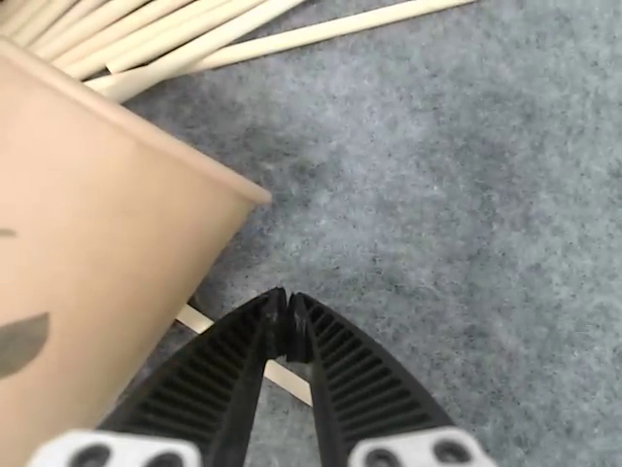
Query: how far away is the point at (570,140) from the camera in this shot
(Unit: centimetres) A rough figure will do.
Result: approx. 17 cm
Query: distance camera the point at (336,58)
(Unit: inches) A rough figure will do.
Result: approx. 6 in
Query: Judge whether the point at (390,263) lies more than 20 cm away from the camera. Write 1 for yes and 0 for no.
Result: 0
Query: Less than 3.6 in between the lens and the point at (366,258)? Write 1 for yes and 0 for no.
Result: 0
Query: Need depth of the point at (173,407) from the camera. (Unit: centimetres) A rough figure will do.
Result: approx. 9 cm
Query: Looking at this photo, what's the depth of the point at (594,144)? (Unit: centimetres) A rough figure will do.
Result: approx. 17 cm
